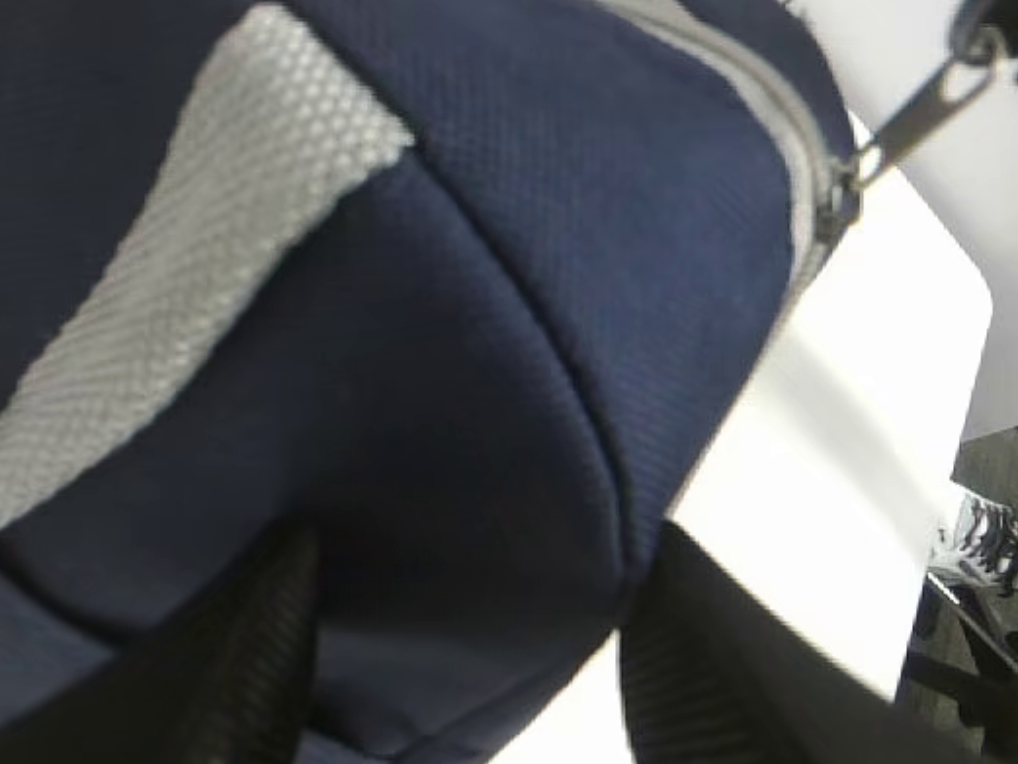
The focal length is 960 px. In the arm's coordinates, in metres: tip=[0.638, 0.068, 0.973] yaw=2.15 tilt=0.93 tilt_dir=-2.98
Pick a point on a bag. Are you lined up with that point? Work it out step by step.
Bag: at (516, 313)
Where the gripper would land if it went straight down: (475, 611)
Gap right in the picture ≈ -0.016 m, after correcting for the viewing angle (in raw pixels, the point is right of the landing spot)
Gap up in the picture ≈ 0.021 m
Picture right, in the arm's axes = (cos(yaw), sin(yaw)) = (cos(2.15), sin(2.15)) = (-0.547, 0.837)
Picture up, in the arm's axes = (-sin(yaw), cos(yaw)) = (-0.837, -0.547)
Move = gap right · picture right + gap up · picture up = -0.016 · (-0.547, 0.837) + 0.021 · (-0.837, -0.547) = (-0.009, -0.025) m
Goal = tip + move = (0.638, 0.068) + (-0.009, -0.025) = (0.629, 0.043) m
Distance to move = √((-0.009)² + (-0.025)²) = 0.027 m
Lined up (within 0.02 m)? 0.027 ≥ 0.02, so no
